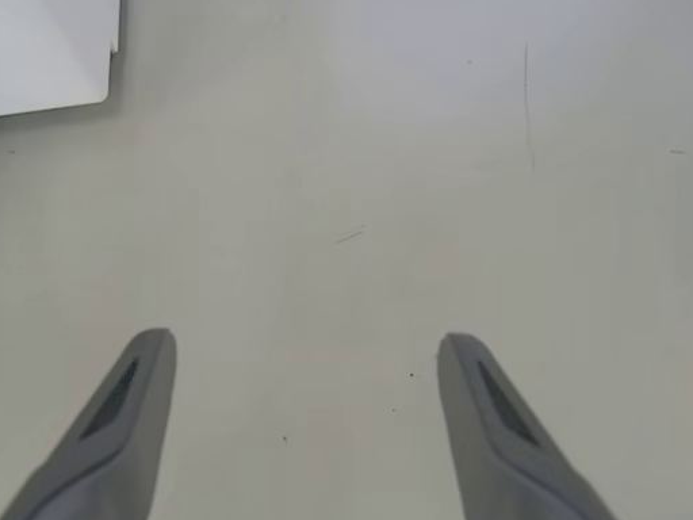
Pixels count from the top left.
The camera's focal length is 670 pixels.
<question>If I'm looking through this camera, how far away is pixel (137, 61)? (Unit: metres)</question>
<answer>0.38 metres</answer>
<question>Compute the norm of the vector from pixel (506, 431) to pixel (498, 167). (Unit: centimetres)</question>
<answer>27 centimetres</answer>
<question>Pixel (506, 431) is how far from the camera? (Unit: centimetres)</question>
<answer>9 centimetres</answer>
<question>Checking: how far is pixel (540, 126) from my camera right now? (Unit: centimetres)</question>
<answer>35 centimetres</answer>
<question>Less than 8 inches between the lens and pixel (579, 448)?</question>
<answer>no</answer>
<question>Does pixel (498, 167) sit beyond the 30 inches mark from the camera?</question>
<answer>no</answer>
